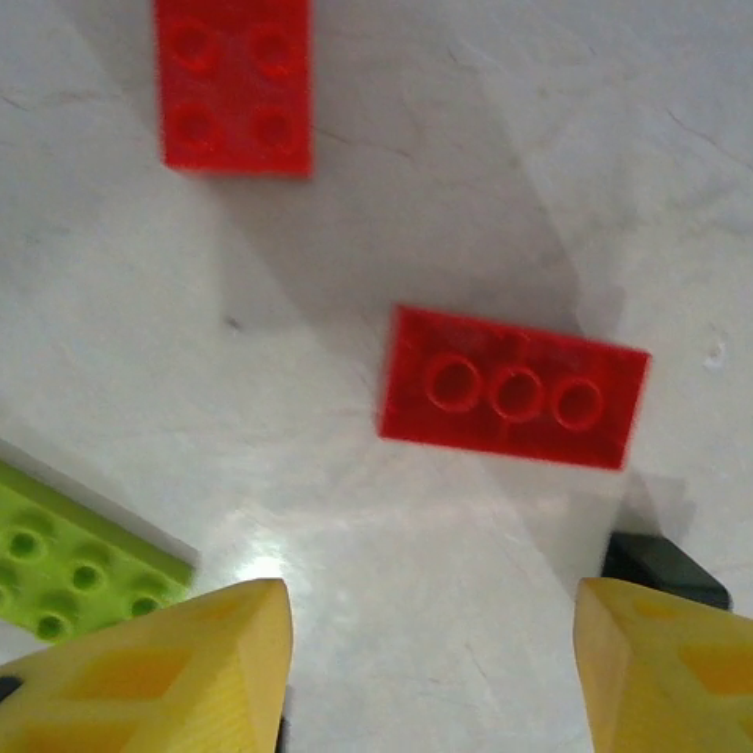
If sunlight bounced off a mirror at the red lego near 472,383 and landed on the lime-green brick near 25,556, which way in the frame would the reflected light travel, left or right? Left
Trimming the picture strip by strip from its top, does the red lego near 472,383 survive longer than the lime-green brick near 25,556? No
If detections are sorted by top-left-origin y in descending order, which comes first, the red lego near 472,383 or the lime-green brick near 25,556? The lime-green brick
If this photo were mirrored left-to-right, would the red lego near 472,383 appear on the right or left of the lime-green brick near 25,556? Left
